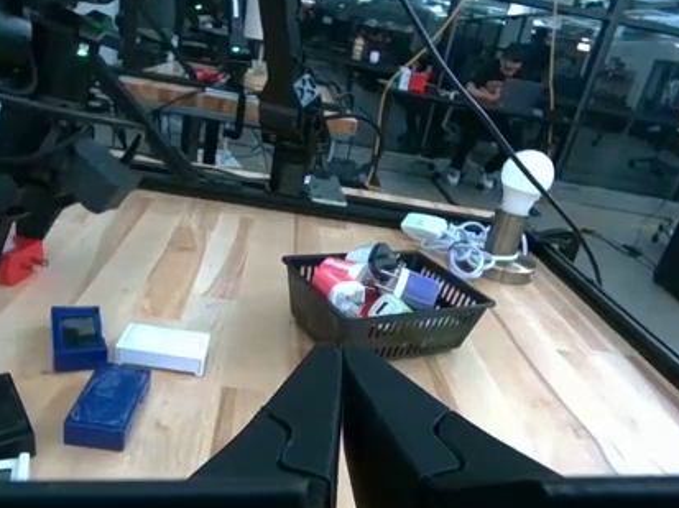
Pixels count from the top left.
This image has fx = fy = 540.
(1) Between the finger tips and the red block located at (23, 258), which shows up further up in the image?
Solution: the red block located at (23, 258)
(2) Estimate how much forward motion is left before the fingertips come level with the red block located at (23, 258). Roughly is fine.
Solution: 34 centimetres
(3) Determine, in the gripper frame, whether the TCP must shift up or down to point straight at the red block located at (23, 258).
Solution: down
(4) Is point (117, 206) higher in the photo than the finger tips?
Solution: yes
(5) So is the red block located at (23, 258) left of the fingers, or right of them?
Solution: left
